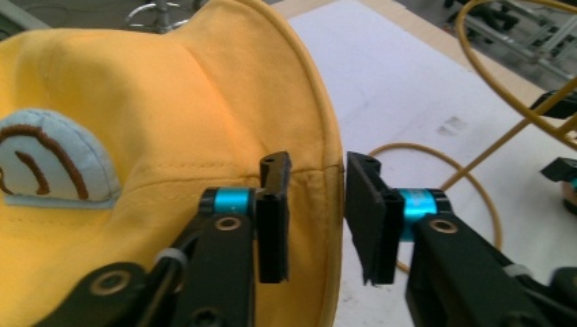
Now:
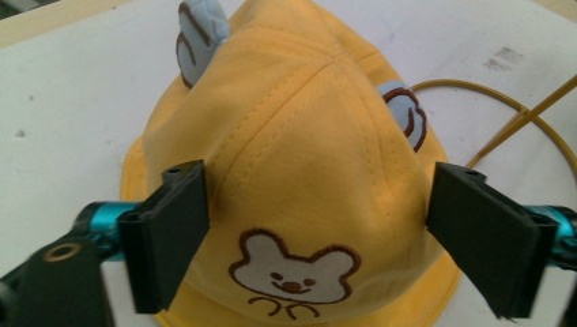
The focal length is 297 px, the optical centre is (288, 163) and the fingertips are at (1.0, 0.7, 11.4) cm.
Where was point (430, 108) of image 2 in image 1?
[391, 165]
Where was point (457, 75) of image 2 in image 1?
[415, 139]
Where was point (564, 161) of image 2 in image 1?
[487, 212]
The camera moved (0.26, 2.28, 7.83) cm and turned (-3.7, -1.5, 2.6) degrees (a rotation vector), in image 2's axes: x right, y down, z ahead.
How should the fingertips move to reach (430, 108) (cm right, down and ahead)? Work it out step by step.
In image 1: (391, 165)
Lens distortion: small
Without the rotation = (391, 165) rotated by (3.7, 1.5, -2.6) degrees = (400, 141)
Shift in y = 141 - 108 = 33 px
Pixels from centre = 141 - 163 = -22 px
Depth = (focal length · move down - pixels from centre · move ahead) / shift = (297 · 2.28 - (-22) · 7.83) / 33 = (677.16 - (-172.26)) / 33 = 849.42 / 33 = 25.7 cm
Right of the camera = (x - centre x) · depth / focal length = (430 - 288) · 25.7 / 297 = 12.3 cm
Down from the camera = (y - centre y) · depth / focal length = (108 - 163) · 25.7 / 297 = -4.8 cm
From the fingertips = (right, down, depth) - fingertips = (12.3, -4.8, 25.7) - (1.0, 0.7, 11.4) = (11.3, -5.5, 14.3) cm
Between the fingers? no
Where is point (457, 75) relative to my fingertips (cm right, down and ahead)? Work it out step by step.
In image 1: (415, 139)
Lens distortion: small
Without the rotation = (415, 139) rotated by (3.7, 1.5, -2.6) degrees = (424, 113)
Shift in y = 113 - 75 = 38 px
Pixels from centre = 113 - 163 = -50 px
Depth = (focal length · move down - pixels from centre · move ahead) / shift = (297 · 2.28 - (-50) · 7.83) / 38 = (677.16 - (-391.5)) / 38 = 1068.66 / 38 = 28.1 cm
Right of the camera ≈ 16.2 cm
Down from the camera ≈ -8.4 cm
From the fingertips = (right, down, depth) - fingertips = (16.2, -8.4, 28.1) - (1.0, 0.7, 11.4) = (15.2, -9.1, 16.7) cm
Between the fingers? no
